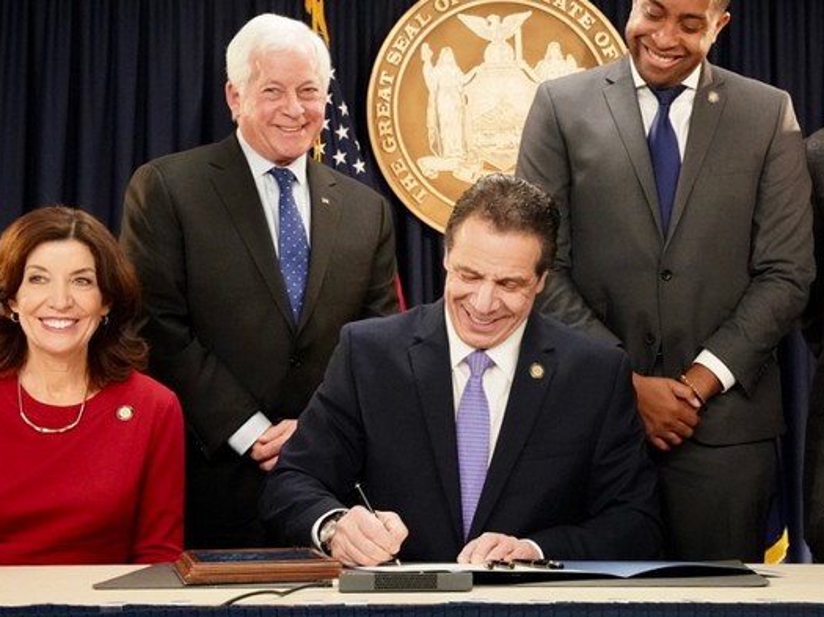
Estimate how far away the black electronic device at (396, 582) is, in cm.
242.4
